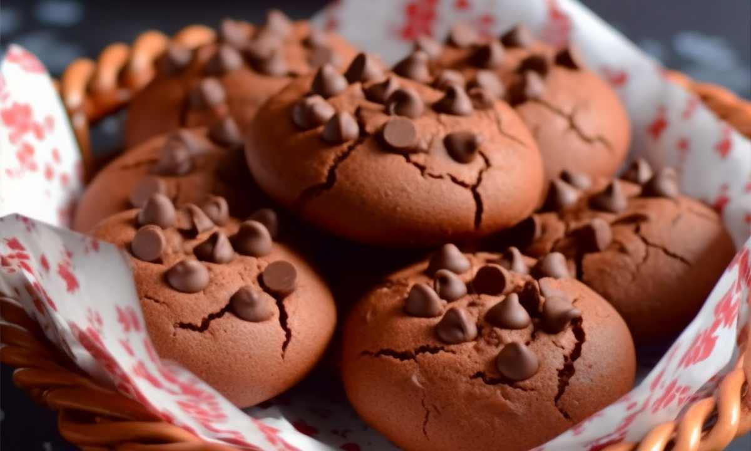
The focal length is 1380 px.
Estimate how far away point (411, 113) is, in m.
0.32
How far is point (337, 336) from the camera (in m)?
0.32
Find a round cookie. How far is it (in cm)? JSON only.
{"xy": [392, 157], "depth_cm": 31.5}
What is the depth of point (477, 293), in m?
0.31
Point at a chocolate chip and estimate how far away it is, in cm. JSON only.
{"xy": [508, 313], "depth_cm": 29.5}
